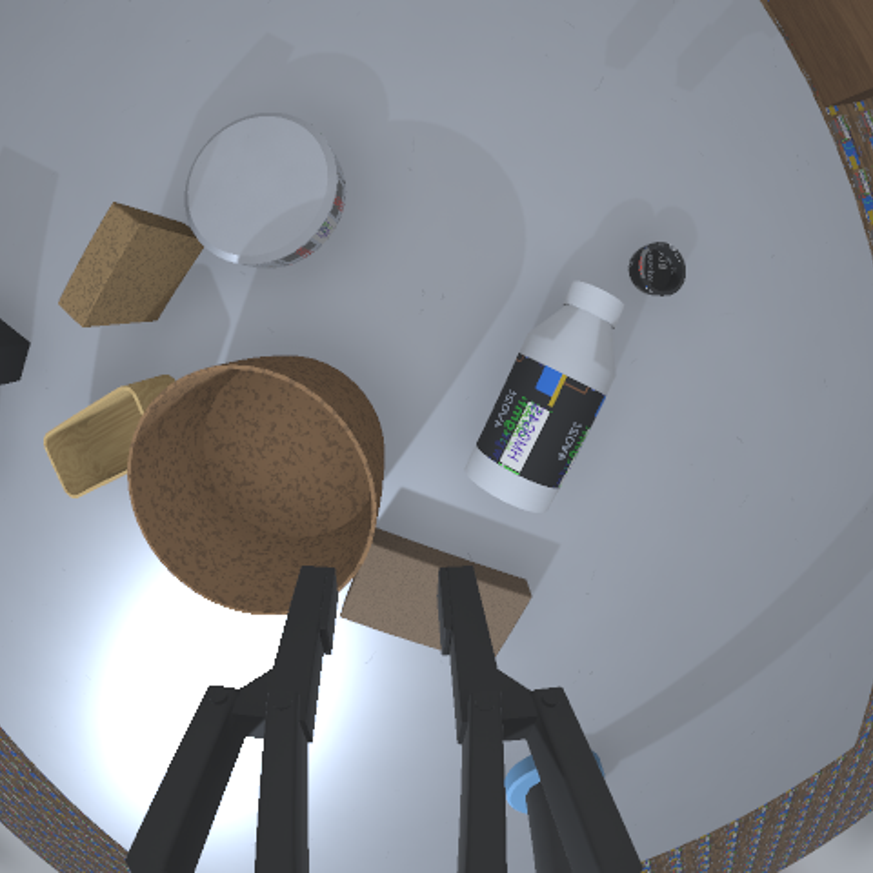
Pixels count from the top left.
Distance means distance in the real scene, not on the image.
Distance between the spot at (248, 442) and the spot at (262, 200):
5 in
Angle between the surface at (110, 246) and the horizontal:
0 degrees
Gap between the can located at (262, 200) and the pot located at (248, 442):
2 in
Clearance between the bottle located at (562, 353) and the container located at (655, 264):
1 in
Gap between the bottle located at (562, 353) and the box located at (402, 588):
2 in
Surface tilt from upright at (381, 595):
90 degrees
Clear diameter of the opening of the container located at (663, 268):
1 in
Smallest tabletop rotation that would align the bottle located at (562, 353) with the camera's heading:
28 degrees
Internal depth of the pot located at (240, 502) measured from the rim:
3 in
